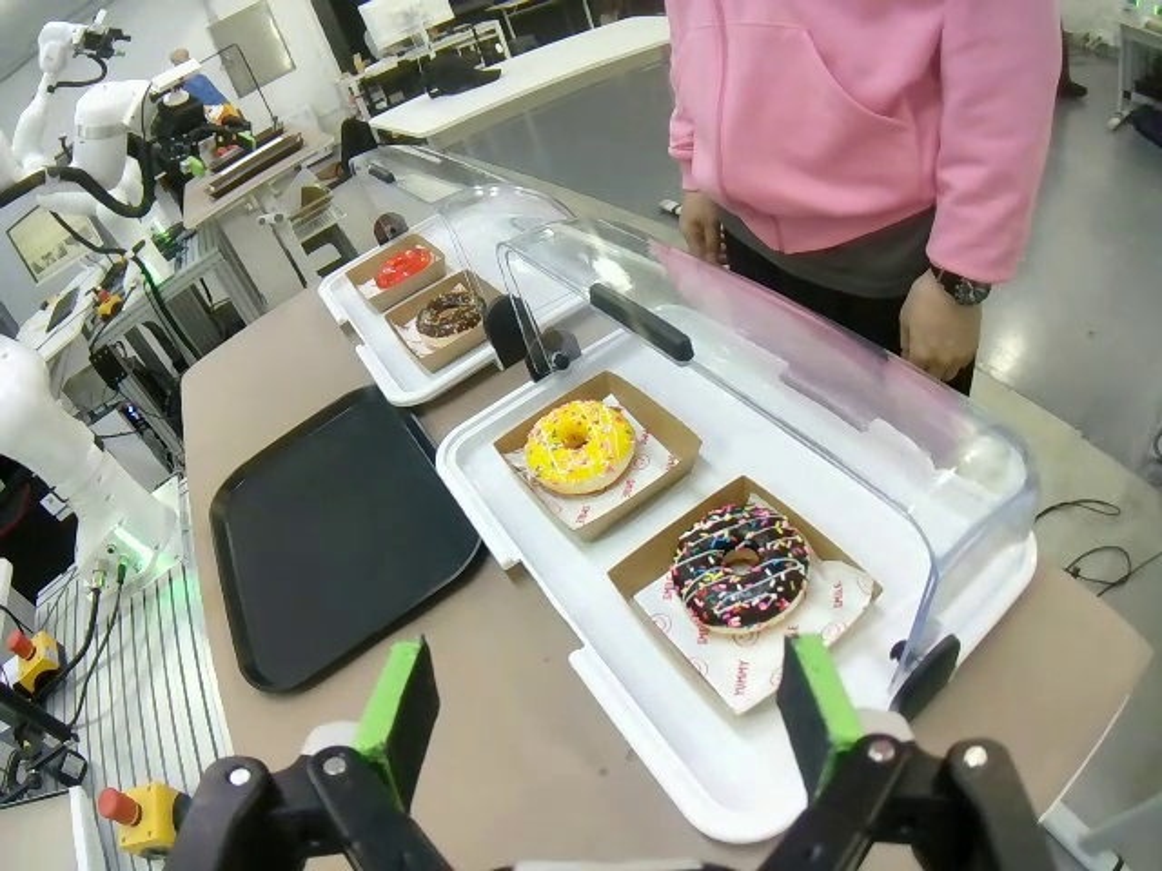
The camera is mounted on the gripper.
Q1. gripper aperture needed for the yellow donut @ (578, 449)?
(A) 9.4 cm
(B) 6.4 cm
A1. A

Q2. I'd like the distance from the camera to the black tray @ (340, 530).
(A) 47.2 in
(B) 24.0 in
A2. B

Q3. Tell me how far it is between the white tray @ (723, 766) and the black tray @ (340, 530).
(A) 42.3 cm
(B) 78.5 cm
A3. A

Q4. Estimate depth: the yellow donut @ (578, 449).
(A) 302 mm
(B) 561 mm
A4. B

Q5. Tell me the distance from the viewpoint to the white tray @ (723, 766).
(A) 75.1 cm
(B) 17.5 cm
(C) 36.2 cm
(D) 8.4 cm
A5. C

